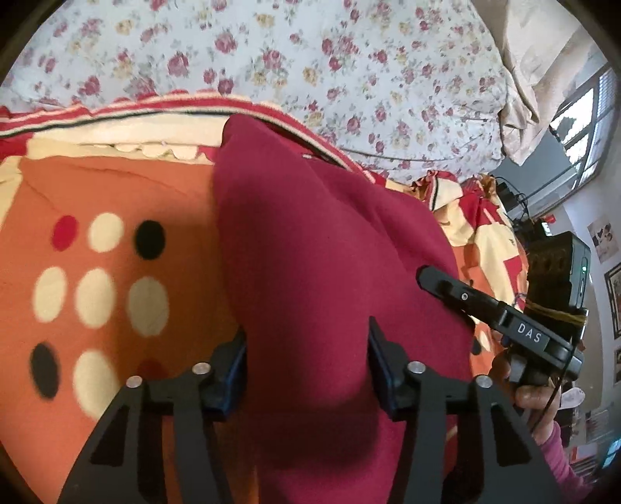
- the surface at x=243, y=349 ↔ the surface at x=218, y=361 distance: 1.2cm
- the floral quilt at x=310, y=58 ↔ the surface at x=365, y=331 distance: 31.8cm
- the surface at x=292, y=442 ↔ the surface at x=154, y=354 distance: 9.0cm
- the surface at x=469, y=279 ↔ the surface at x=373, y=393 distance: 39.0cm
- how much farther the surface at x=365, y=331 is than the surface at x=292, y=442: 2.9cm
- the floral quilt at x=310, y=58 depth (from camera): 22.6cm
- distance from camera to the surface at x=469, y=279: 36.9cm
